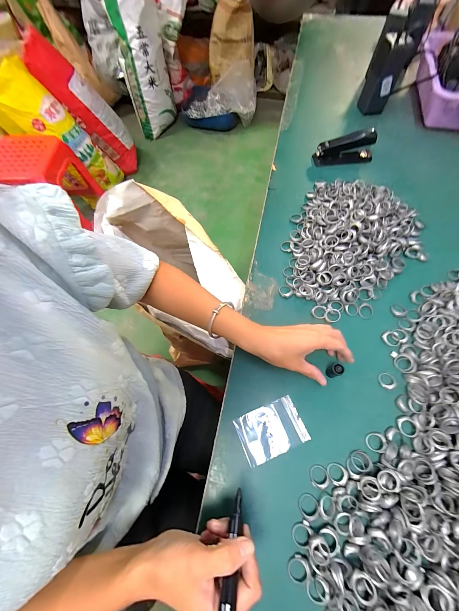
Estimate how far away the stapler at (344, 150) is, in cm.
52.3
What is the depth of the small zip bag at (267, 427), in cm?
31.9
